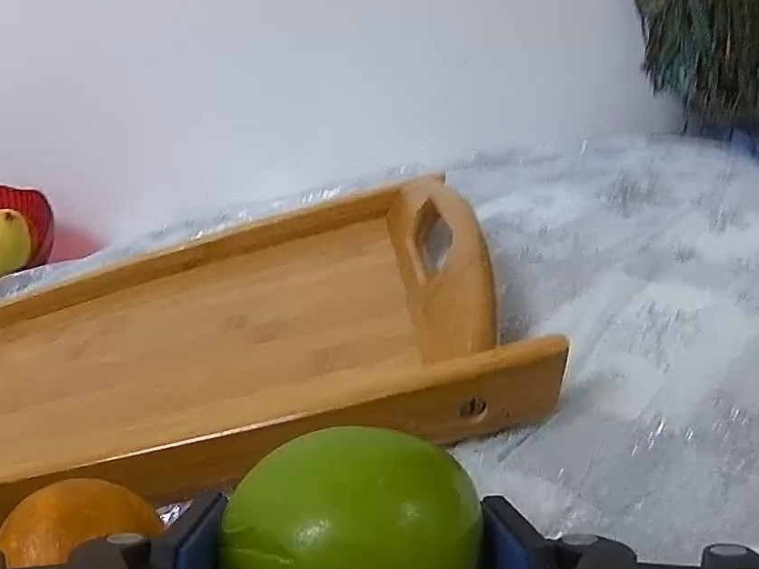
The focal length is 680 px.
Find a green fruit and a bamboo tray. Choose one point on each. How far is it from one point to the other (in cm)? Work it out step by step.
Green fruit: pixel (354, 535), depth ≈ 11.1 cm
Bamboo tray: pixel (162, 372), depth ≈ 29.9 cm
Gap in the image plane ≈ 8.9 cm
Depth gap = 29.9 − 11.1 = 18.8 cm
Distance = √(gap in the image plane² + depth gap²) = √(8.9² + 18.8²) = 20.8 cm
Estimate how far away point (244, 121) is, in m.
0.743
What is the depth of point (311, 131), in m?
0.746
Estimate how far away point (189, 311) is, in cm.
36.3
